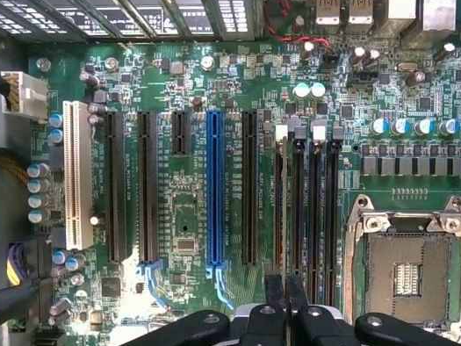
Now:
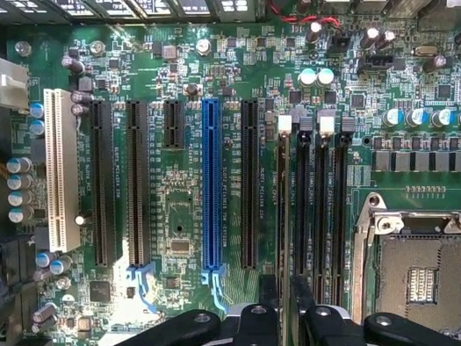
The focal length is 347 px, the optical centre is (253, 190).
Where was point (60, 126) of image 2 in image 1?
[77, 134]
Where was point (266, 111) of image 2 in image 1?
[264, 121]
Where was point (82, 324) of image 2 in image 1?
[93, 318]
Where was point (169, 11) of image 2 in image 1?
[176, 31]
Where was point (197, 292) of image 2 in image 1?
[201, 287]
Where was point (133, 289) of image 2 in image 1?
[141, 284]
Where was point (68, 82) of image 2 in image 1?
[84, 95]
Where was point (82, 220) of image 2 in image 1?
[96, 221]
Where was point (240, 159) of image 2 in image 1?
[241, 164]
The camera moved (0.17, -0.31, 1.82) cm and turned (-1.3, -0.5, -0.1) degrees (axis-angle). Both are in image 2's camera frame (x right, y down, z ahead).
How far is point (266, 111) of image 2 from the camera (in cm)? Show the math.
Same point in image 1: (264, 121)
Lens distortion: small
Without the rotation = (264, 121) rotated by (1.3, 0.5, 0.1) degrees = (267, 113)
Parallax in y = 113 - 111 = 2 px, too small to triangulate
Depth ~ 18.6 cm
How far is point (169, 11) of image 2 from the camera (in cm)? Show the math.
Same point in image 1: (176, 31)
Lens distortion: small
Without the rotation = (176, 31) rotated by (1.3, 0.5, 0.1) degrees = (179, 22)
Parallax in y = 22 - 11 = 11 px
Pixels from centre = 22 - 190 = -168 px
Depth = (focal length * move down - pixels from centre * move ahead) / parallax = (347 * (-0.31) - (-168) * 1.82) / 11 = (-107.57 - (-305.76)) / 11 = 198.19 / 11 = 18.0 cm
